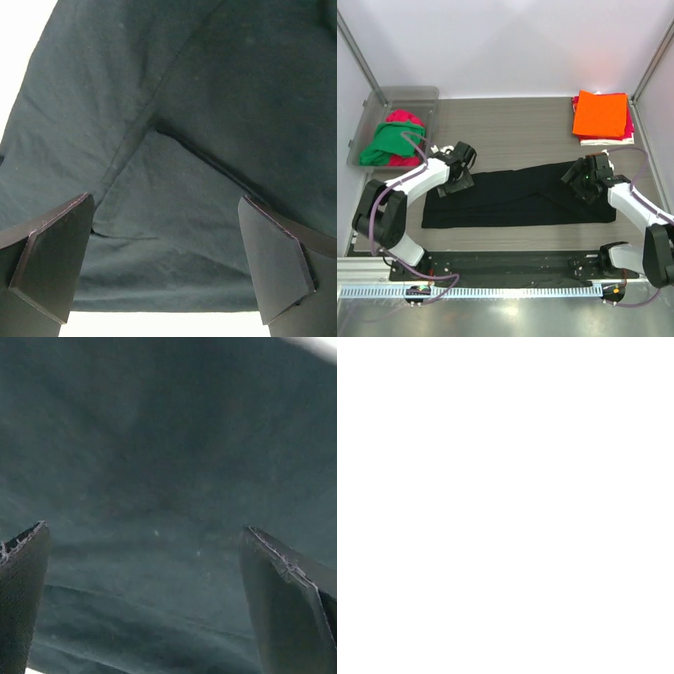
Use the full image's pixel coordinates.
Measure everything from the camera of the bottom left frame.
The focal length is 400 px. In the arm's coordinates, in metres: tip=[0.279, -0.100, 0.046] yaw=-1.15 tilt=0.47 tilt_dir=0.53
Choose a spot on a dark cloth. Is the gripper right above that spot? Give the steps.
Dark cloth: at (166, 442)
Where the gripper would land: (151, 498)
Gap right in the image: about 0.006 m
Gap up in the image: about 0.026 m
Image right, in the arm's axes = (cos(yaw), sin(yaw)) = (cos(-1.15), sin(-1.15)) = (0.408, -0.913)
Image up, in the arm's axes = (-sin(yaw), cos(yaw)) = (0.913, 0.408)
Move = gap right * image right + gap up * image up = 0.006 * (0.408, -0.913) + 0.026 * (0.913, 0.408) = (0.026, 0.005) m
Target = tip + move = (0.279, -0.100) + (0.026, 0.005) = (0.305, -0.095) m
Length of the move = sqrt(0.026^2 + 0.005^2) = 0.026 m
Lined up (within 0.02 m)? 0.026 >= 0.02, so no
